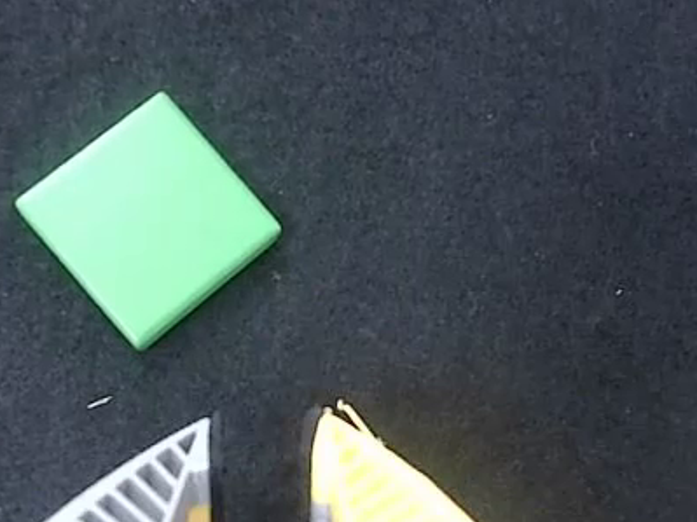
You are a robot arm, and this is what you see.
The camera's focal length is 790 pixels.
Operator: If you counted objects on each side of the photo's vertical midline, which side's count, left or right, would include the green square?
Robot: Left
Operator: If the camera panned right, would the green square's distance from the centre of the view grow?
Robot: Yes
